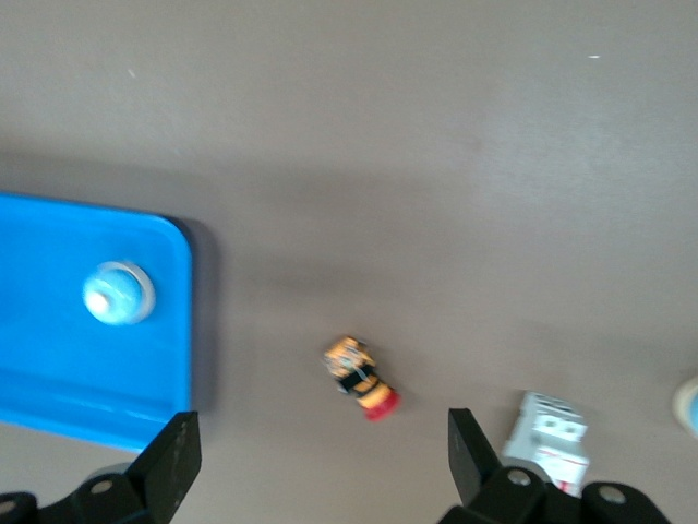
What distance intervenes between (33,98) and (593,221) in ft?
1.785

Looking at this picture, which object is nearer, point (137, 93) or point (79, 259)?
point (137, 93)

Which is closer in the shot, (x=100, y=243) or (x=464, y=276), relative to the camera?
(x=464, y=276)

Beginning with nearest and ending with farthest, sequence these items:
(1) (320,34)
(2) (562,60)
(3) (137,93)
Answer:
(2) (562,60) → (1) (320,34) → (3) (137,93)

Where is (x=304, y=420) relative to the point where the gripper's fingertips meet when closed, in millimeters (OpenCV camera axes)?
(-39, 106, 282)

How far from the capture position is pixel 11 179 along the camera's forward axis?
0.445 meters

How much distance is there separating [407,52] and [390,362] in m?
0.280

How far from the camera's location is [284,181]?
39.3 cm

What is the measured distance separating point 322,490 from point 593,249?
36.9 centimetres

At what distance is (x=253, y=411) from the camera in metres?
0.454

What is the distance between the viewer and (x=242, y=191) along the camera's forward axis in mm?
402

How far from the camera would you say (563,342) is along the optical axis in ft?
1.247

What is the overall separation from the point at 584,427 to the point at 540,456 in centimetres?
4.9

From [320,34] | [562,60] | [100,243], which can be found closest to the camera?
[562,60]

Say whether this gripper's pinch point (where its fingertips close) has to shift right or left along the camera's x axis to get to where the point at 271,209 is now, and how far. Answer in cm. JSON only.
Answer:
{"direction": "left", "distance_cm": 6.6}

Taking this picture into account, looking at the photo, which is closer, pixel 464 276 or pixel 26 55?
pixel 464 276

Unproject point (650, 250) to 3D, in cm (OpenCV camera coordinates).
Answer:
(25.0, -1.1, 35.0)

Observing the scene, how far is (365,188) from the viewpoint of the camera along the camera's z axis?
1.250 feet

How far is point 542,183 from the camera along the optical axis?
354mm

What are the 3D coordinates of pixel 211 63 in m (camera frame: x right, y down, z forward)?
(-0.128, -0.182, 0.382)

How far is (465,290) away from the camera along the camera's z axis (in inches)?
15.16

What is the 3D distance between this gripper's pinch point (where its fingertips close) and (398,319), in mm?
245

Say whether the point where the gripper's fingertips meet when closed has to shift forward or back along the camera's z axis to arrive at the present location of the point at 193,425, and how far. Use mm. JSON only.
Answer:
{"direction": "back", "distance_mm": 19}

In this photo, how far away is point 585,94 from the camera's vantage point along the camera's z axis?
334mm

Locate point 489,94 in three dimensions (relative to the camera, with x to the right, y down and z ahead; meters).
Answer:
(0.113, -0.140, 0.346)

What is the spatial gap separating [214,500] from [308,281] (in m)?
0.299

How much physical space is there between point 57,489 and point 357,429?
0.410 meters
